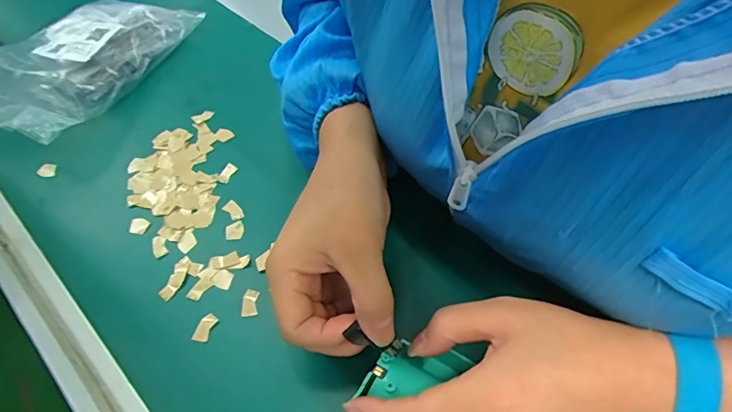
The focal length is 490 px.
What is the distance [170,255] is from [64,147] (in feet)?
0.476

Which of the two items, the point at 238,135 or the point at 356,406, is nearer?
the point at 356,406

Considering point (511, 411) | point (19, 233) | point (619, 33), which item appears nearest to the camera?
point (619, 33)

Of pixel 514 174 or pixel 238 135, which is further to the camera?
pixel 238 135

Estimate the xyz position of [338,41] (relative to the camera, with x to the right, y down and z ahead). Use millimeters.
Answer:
(-20, -115, 347)

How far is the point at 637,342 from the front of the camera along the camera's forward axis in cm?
25.0

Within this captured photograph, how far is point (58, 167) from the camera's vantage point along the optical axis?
0.418m

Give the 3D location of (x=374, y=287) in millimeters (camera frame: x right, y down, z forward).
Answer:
(4, 44, 264)

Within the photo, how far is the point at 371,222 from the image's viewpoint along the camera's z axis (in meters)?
0.273

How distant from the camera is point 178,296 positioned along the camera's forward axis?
13.82 inches

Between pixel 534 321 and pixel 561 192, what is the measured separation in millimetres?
70

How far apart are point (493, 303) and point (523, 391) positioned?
0.052 metres

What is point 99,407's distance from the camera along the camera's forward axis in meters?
0.304

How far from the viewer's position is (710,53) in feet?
0.547

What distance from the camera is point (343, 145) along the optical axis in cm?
31.0

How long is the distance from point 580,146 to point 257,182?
266 millimetres

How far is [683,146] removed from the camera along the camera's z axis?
0.649 feet

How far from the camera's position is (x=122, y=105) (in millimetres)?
460

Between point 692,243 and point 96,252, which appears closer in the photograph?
point 692,243

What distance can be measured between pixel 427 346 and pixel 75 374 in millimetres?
235

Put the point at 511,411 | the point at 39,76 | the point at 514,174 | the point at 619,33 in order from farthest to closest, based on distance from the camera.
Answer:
1. the point at 39,76
2. the point at 514,174
3. the point at 511,411
4. the point at 619,33

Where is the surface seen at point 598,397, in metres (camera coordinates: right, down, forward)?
(0.113, 0.094, 0.241)

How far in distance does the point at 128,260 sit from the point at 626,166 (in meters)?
0.340
